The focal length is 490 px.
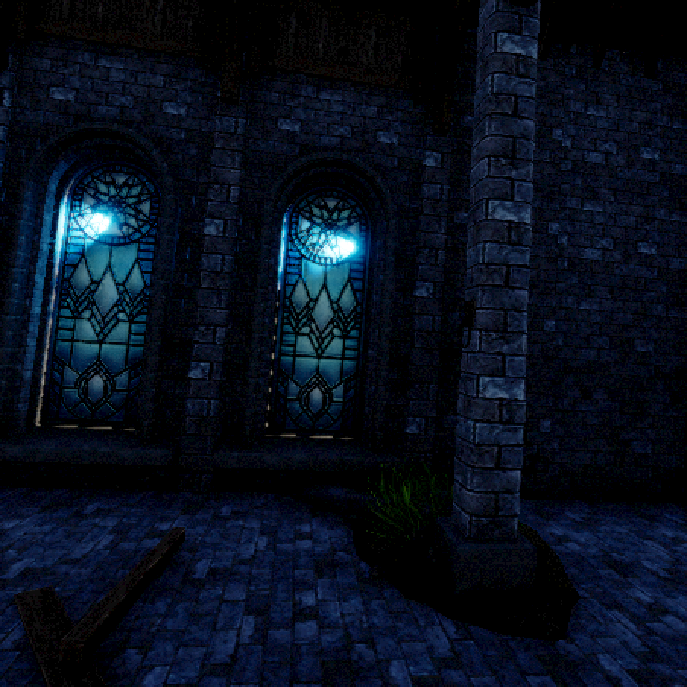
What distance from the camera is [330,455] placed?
6.57 metres

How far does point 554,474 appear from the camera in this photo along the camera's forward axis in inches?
284

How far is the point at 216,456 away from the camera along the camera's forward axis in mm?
6402

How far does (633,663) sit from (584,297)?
507 cm

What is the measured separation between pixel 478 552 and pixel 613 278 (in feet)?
17.1

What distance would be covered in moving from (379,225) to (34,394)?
17.0 ft

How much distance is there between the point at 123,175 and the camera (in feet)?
22.9

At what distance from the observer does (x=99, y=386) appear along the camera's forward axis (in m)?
7.01

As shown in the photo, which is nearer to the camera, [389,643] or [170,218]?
[389,643]

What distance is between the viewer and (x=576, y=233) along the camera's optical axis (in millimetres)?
7212

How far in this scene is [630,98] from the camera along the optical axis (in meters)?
7.28

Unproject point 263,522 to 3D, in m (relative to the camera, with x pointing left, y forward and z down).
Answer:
(0.89, 5.79, 2.00)

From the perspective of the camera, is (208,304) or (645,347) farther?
(645,347)

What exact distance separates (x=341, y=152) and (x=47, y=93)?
3.96m

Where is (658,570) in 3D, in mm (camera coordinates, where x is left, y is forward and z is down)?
(-3240, 4979, 2306)

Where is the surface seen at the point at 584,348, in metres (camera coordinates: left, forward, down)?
(-3.70, 7.24, 0.06)

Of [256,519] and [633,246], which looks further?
[633,246]

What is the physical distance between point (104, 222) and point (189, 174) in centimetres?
142

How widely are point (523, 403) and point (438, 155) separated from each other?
14.0 ft

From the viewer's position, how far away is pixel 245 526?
5630 millimetres

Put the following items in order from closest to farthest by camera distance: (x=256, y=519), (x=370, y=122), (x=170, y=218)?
(x=256, y=519)
(x=170, y=218)
(x=370, y=122)

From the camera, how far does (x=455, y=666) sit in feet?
11.1

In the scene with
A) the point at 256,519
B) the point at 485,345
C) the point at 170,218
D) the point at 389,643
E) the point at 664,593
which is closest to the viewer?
the point at 389,643
